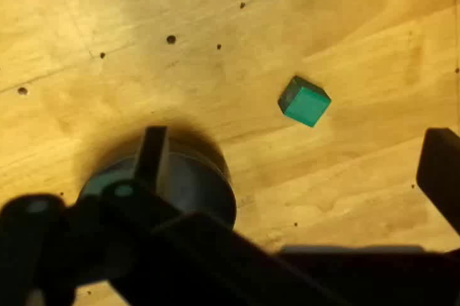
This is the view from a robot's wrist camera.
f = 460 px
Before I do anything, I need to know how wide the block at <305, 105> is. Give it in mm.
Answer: 51mm.
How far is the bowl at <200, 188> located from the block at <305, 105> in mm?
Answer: 145mm.
